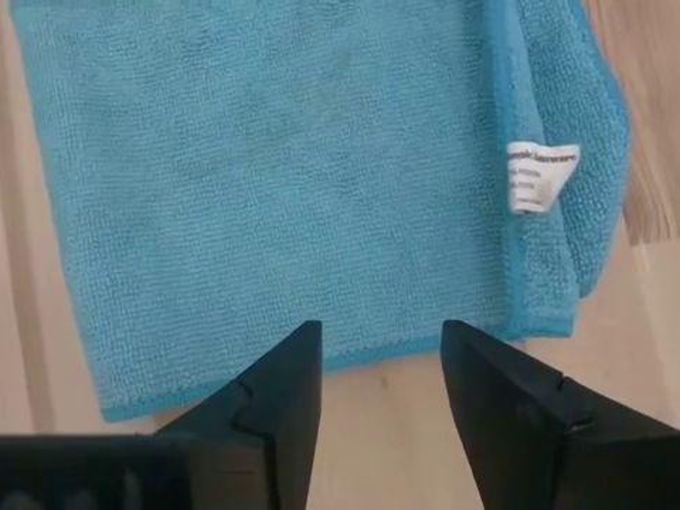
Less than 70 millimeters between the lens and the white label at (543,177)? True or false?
False.

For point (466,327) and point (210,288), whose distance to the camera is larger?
Point (210,288), I'd say.

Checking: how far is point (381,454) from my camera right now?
Its depth is about 158 millimeters.

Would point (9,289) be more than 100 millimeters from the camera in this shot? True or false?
True.

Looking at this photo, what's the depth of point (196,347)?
Its depth is about 162 millimeters.

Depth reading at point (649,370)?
Its depth is about 157 millimeters.

